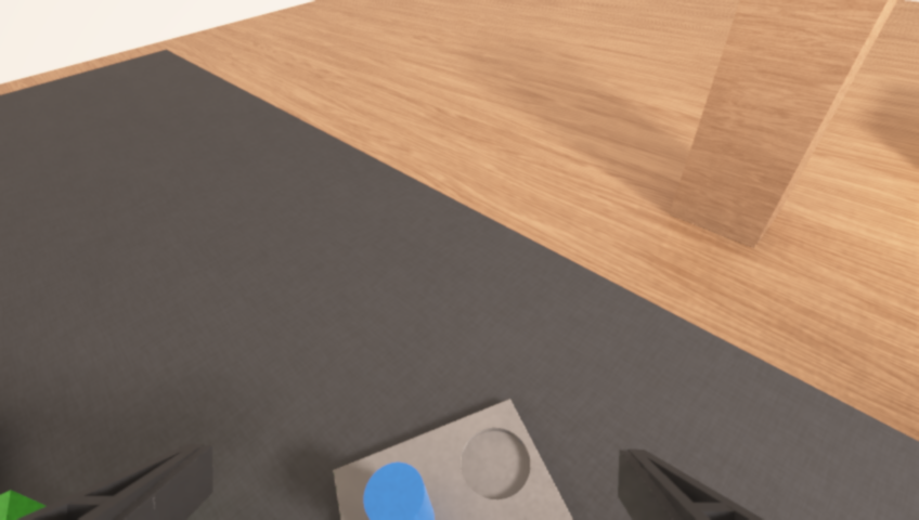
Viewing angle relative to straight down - 47°
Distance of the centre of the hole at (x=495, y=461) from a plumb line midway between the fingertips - 0.062 m
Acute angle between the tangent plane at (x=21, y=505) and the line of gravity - 0°
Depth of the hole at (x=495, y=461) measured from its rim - 0.005 m
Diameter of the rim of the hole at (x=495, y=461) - 0.041 m
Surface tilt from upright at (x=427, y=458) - 90°
